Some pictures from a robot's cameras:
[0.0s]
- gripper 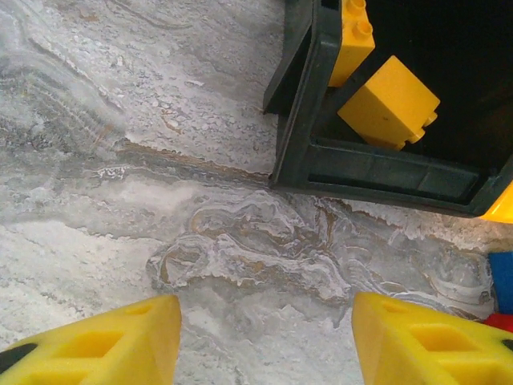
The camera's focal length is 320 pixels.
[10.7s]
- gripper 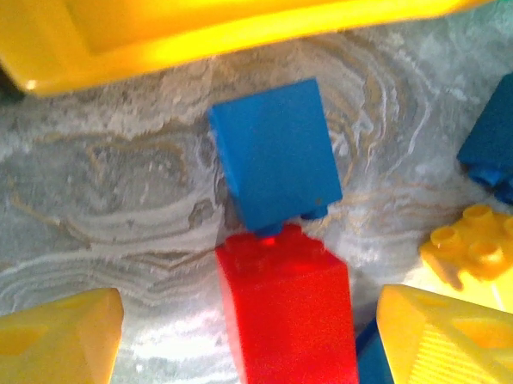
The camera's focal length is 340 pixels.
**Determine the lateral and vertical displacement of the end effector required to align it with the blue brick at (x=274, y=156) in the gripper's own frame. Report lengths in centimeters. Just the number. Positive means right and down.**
[0.7, -3.5]

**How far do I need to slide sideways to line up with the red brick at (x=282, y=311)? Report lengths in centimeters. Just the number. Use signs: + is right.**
0.9

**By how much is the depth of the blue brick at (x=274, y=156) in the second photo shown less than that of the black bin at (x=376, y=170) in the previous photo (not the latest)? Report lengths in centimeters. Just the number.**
5.1

